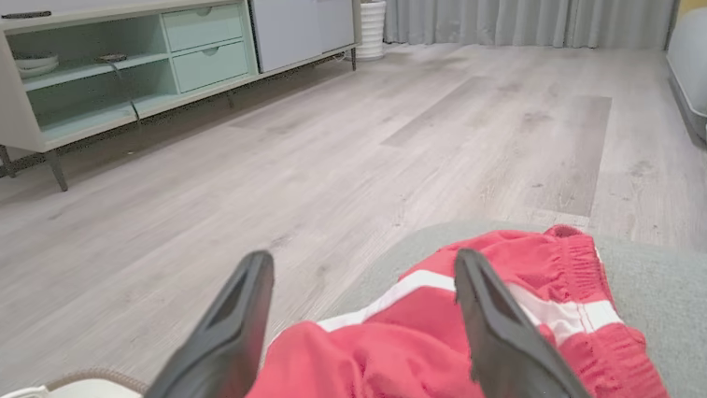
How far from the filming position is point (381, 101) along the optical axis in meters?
2.217

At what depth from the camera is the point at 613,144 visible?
1.532 metres

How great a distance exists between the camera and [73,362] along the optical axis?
775 millimetres

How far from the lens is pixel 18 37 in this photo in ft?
4.851

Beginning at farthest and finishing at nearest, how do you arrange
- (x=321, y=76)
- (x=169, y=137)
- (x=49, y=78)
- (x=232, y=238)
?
(x=321, y=76) > (x=169, y=137) > (x=49, y=78) > (x=232, y=238)

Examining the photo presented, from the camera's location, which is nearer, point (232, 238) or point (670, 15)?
point (232, 238)

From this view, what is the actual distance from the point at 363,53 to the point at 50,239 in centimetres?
240.5

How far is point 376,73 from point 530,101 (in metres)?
1.018

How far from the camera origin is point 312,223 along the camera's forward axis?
3.859 feet

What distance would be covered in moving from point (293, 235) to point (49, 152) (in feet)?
2.950

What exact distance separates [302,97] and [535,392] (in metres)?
2.390

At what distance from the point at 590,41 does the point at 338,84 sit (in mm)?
1892

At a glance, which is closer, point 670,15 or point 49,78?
point 49,78

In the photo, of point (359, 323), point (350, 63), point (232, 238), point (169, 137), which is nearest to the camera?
point (359, 323)

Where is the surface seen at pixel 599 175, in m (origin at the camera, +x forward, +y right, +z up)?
(1.322, 0.719, 0.069)

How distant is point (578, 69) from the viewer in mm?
2598

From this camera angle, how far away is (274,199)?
4.311 ft

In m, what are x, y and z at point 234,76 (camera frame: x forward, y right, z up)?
(2.035, -0.512, 0.530)

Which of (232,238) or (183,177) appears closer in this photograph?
(232,238)

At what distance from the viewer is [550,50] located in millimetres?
3188

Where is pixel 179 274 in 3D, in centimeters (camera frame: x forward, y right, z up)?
(100.7, -38.2, -16.8)

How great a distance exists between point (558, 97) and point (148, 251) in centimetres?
183.5

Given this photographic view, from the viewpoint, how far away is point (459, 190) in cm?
129.4
